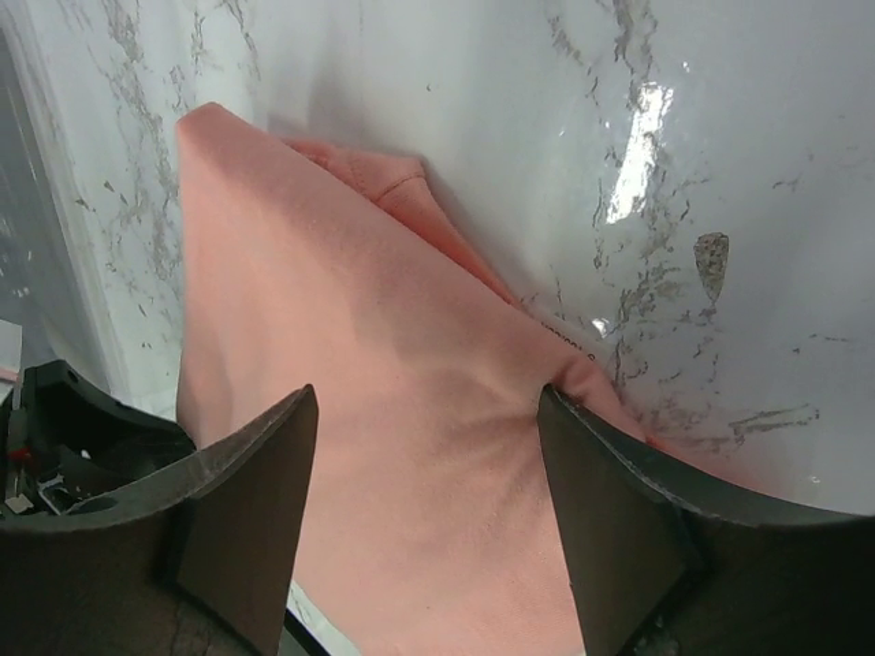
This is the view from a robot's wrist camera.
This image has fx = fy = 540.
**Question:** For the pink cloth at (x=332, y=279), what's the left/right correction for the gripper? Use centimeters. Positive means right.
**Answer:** -2.9

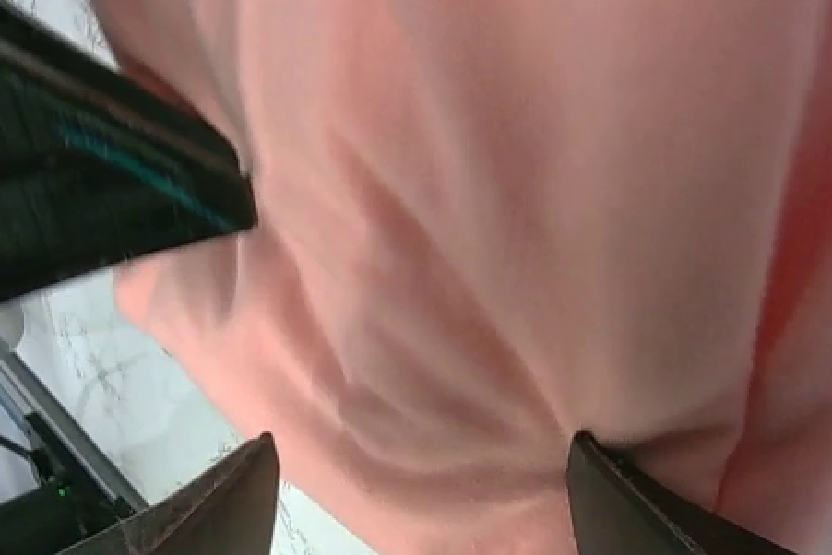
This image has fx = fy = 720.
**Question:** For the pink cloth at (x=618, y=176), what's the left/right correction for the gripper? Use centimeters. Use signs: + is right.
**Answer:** 3.2

